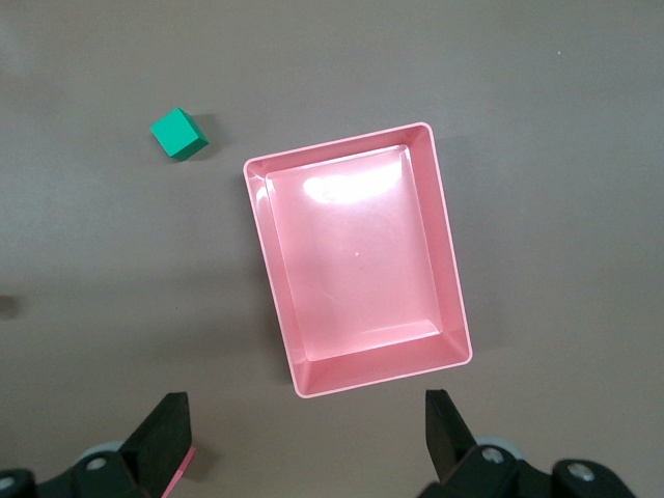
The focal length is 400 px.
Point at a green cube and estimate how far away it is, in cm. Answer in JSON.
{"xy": [178, 134], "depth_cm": 54.4}
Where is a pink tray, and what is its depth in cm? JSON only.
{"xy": [351, 217], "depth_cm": 60.7}
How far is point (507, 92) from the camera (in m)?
0.587
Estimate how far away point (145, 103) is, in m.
0.585
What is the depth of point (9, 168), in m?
0.594
